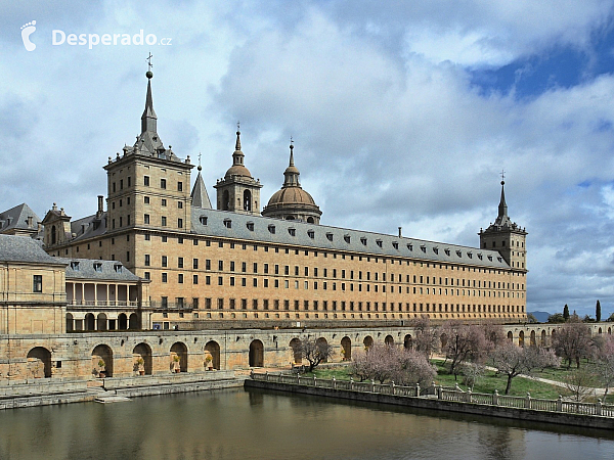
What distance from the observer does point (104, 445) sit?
35344 mm

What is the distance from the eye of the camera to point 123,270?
67.8m

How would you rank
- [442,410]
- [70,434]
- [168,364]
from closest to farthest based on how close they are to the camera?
[70,434]
[442,410]
[168,364]

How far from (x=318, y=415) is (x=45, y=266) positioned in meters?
25.9

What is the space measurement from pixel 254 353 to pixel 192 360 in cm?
915

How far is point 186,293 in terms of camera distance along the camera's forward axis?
7331 cm

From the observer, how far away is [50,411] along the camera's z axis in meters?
44.8

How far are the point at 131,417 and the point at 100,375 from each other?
542 inches

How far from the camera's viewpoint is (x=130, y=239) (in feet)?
230

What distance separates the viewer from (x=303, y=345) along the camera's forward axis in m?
65.0

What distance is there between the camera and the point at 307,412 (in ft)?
151

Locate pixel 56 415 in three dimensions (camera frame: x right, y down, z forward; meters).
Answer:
(-16.47, 12.22, 43.31)

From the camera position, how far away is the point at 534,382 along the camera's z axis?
70.6 metres

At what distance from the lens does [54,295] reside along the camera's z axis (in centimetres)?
5406

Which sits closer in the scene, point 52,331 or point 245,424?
point 245,424

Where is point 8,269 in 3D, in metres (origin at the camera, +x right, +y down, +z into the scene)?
(-23.61, 3.12, 52.09)

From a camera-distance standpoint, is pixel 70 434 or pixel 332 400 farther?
pixel 332 400

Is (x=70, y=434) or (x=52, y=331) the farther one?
(x=52, y=331)

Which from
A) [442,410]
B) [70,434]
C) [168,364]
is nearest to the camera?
[70,434]

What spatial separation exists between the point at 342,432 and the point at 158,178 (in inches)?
1660

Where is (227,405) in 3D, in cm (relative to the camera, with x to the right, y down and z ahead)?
(-587, 1298, 4869)

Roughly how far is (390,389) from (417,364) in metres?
7.99

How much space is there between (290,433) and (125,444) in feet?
30.5
